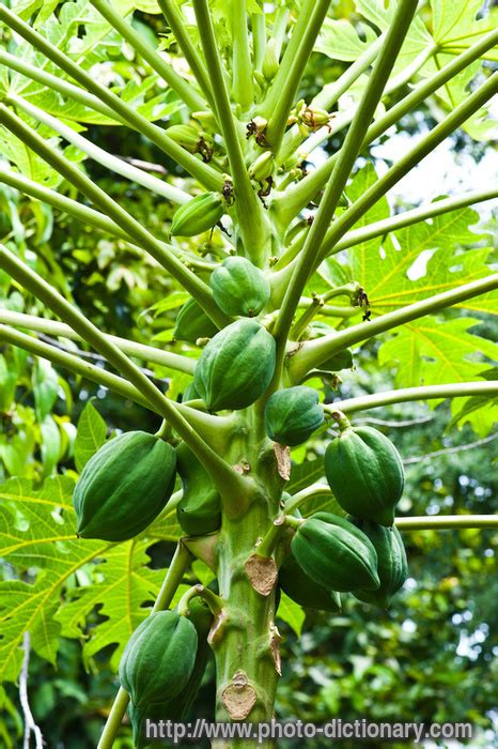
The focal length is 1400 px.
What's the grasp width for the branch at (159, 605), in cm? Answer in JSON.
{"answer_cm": 1.6}
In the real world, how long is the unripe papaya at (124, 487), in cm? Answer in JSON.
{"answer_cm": 14.6}
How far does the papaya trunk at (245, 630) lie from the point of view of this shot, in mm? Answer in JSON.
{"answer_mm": 1617}
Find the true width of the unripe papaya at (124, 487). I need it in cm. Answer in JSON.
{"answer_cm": 10.2}
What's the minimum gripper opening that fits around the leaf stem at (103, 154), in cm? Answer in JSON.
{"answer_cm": 1.7}
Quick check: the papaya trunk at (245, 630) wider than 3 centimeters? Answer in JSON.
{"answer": true}
